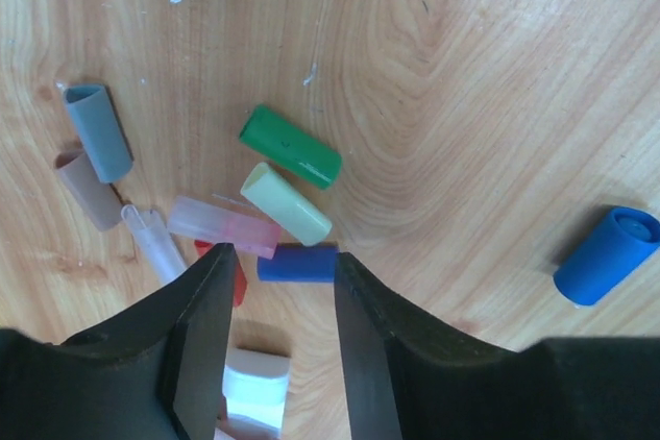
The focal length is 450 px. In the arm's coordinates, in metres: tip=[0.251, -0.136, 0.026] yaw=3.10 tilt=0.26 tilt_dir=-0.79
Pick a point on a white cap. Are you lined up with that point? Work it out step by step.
White cap: at (257, 388)
Where the gripper would land: (288, 234)
Error right in the image ≈ -0.010 m
Error up in the image ≈ -0.078 m
Image right, in the arm's axes = (cos(yaw), sin(yaw)) = (cos(3.10), sin(3.10)) = (-0.999, 0.042)
Image up, in the arm's axes = (-sin(yaw), cos(yaw)) = (-0.042, -0.999)
Move = error right × image right + error up × image up = -0.010 × (-0.999, 0.042) + (-0.078) × (-0.042, -0.999) = (0.013, 0.078) m
New position = tip + move = (0.251, -0.136) + (0.013, 0.078) = (0.264, -0.058) m
Length of the move = √(0.013² + 0.078²) = 0.079 m
Lined up (within 0.02 m)? 0.079 ≥ 0.02, so no
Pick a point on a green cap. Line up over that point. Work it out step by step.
Green cap: at (290, 146)
Where the gripper would land: (288, 234)
Error right in the image ≈ 0.000 m
Error up in the image ≈ 0.039 m
Image right, in the arm's axes = (cos(yaw), sin(yaw)) = (cos(3.10), sin(3.10)) = (-0.999, 0.042)
Image up, in the arm's axes = (-sin(yaw), cos(yaw)) = (-0.042, -0.999)
Move = error right × image right + error up × image up = 0.000 × (-0.999, 0.042) + 0.039 × (-0.042, -0.999) = (-0.002, -0.039) m
New position = tip + move = (0.251, -0.136) + (-0.002, -0.039) = (0.249, -0.175) m
Length of the move = √((-0.002)² + (-0.039)²) = 0.039 m
Lined up to begin with (within 0.02 m)? 0.039 ≥ 0.02, so no
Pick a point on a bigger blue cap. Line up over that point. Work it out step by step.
Bigger blue cap: at (608, 254)
Where the gripper would land: (288, 234)
Error right in the image ≈ 0.095 m
Error up in the image ≈ 0.015 m (measured in the arm's xy plane; from this camera angle, the point appears below the landing spot)
Image right, in the arm's axes = (cos(yaw), sin(yaw)) = (cos(3.10), sin(3.10)) = (-0.999, 0.042)
Image up, in the arm's axes = (-sin(yaw), cos(yaw)) = (-0.042, -0.999)
Move = error right × image right + error up × image up = 0.095 × (-0.999, 0.042) + 0.015 × (-0.042, -0.999) = (-0.096, -0.011) m
New position = tip + move = (0.251, -0.136) + (-0.096, -0.011) = (0.155, -0.147) m
Length of the move = √((-0.096)² + (-0.011)²) = 0.097 m
Lined up to begin with (within 0.02 m)? 0.097 ≥ 0.02, so no
